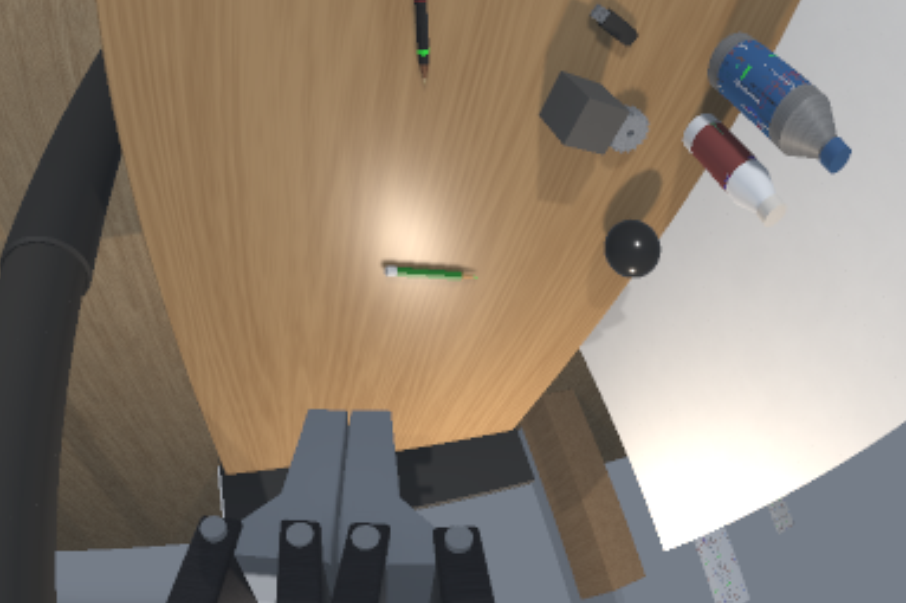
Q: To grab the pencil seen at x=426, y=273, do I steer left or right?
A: Right
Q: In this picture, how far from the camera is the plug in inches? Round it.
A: Roughly 11 in
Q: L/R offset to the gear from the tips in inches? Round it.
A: Right: 9 in
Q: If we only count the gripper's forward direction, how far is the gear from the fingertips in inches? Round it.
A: Roughly 14 in
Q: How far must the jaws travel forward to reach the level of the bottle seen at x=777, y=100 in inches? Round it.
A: Roughly 11 in
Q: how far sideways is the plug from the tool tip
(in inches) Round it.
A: Right: 7 in
